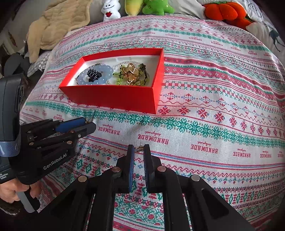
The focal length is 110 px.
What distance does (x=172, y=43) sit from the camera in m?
0.24

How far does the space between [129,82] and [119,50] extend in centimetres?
8.1

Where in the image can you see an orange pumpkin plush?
(226, 10)

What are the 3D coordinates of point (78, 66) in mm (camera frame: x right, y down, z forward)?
(-140, -111, 195)

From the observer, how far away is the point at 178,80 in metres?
0.19

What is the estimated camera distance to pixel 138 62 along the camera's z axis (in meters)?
0.17

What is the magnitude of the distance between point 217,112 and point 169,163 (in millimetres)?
102

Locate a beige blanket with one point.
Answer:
[58,24]

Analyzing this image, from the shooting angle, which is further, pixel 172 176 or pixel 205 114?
pixel 205 114

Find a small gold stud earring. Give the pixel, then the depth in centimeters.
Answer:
(139,147), 13.8 centimeters

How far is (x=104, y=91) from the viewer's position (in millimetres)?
141

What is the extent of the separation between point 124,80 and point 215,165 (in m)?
0.18

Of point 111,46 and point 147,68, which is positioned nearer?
point 147,68

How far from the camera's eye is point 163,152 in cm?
13.3

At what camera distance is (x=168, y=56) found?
210 mm

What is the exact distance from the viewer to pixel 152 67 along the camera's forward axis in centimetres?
15.6

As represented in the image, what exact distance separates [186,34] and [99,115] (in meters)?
0.34

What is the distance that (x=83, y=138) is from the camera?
0.529ft

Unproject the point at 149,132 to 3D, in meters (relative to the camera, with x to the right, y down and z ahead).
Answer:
(0.009, 0.022, 0.144)

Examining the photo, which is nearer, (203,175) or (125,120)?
(203,175)
